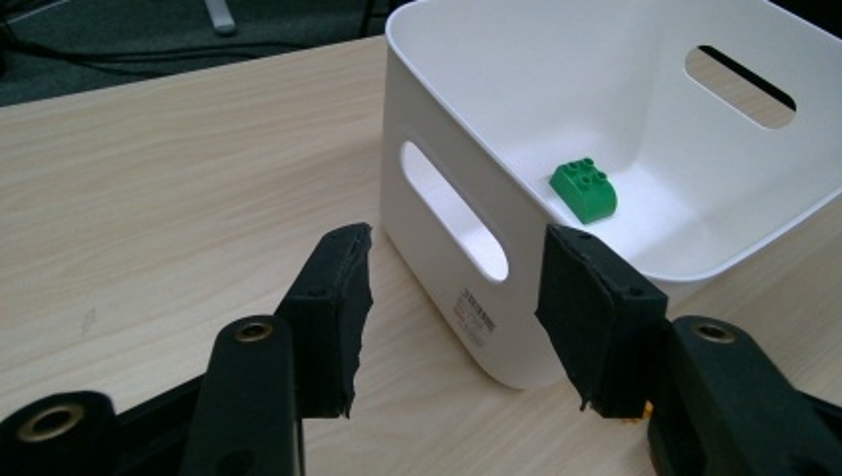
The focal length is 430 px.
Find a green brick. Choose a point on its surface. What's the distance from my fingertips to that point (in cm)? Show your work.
Where the fingertips would meet: at (457, 266), depth: about 11.4 cm
Green brick: at (582, 189), depth: about 33.6 cm
Ahead = object depth - fingertip depth = 33.6 - 11.4 = 22.2 cm
Right of the fingertips: about 11.7 cm
Down from the fingertips: about -4.6 cm
Straight-line distance = sqrt(ahead^2 + right^2 + down^2) = sqrt(22.2^2 + 11.7^2 + (-4.6)^2) = 25.5 cm
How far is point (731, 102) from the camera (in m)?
0.49
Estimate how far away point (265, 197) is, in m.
0.32
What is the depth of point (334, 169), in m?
0.34
